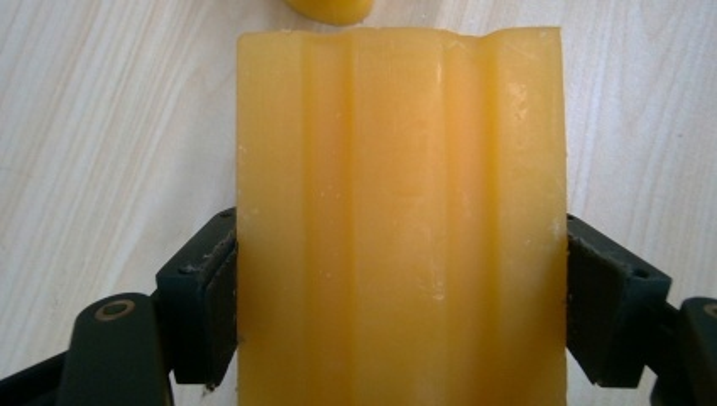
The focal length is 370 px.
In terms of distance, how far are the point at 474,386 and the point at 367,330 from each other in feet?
0.082

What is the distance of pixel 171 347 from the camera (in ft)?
0.220

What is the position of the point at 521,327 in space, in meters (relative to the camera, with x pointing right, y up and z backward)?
(0.033, -0.025, -0.074)

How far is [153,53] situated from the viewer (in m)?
0.172

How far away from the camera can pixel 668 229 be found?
0.148 meters

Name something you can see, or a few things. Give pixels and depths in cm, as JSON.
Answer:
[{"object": "orange soap block", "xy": [398, 220], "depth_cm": 7.3}]

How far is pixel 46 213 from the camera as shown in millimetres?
167

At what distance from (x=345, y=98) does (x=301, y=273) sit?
0.036m

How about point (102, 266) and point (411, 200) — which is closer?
point (411, 200)

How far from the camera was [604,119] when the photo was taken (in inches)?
6.08

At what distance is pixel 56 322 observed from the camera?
0.531ft

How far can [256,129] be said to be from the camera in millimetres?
76

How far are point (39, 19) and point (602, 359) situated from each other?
0.849 ft

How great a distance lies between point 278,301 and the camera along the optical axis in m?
0.075

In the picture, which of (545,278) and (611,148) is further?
(611,148)

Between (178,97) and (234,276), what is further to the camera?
(178,97)

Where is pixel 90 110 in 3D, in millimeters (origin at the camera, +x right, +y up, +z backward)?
(-126, 44, -171)

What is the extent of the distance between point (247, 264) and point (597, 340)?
2.79 inches
